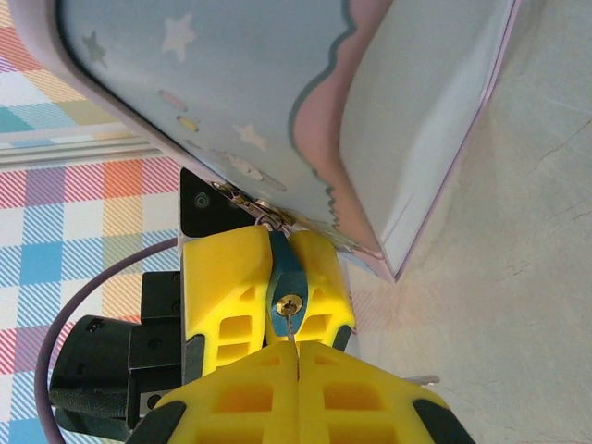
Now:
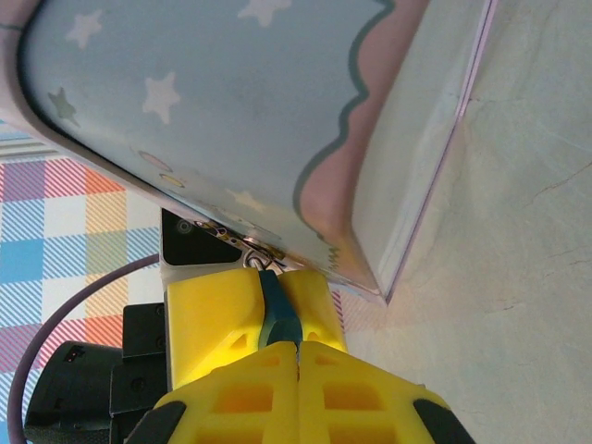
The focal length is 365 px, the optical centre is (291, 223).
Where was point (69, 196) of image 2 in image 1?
[88, 201]
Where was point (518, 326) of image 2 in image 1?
[527, 287]
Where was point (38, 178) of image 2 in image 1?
[58, 184]
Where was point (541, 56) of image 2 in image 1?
[541, 32]
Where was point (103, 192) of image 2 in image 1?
[119, 197]
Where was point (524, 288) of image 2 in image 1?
[531, 250]
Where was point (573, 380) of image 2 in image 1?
[580, 328]
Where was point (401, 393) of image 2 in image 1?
on the gripper
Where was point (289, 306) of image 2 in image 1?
moved
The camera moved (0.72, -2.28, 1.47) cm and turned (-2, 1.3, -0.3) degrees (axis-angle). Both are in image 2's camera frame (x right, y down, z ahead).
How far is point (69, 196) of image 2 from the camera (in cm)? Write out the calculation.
Same point in image 1: (88, 201)
Lens distortion: small
Without the rotation = (88, 201) rotated by (2, -1.3, 0.3) degrees = (77, 187)
Shift in y = 187 - 196 = -9 px, too small to triangulate
Depth ≈ 79.0 cm
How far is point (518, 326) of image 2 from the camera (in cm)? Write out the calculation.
Same point in image 1: (527, 287)
Lens distortion: small
Without the rotation = (527, 287) rotated by (2, -1.3, 0.3) degrees = (514, 274)
Shift in y = 274 - 326 = -52 px
Pixels from centre = 274 - 223 = 51 px
Depth = (focal length × move down - pixels from centre × move ahead) / shift = (365 × (-2.28) - 51 × 1.47) / (-52) = (-832.2 - 74.97) / (-52) = -907.17 / (-52) = 17.4 cm
